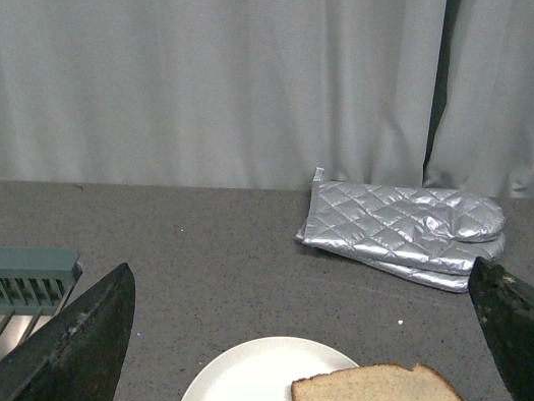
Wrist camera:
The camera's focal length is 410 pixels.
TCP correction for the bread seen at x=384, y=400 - right 4 inches, down 9 inches
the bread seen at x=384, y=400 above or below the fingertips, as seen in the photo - below
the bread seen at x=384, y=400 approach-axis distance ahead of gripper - 5 inches
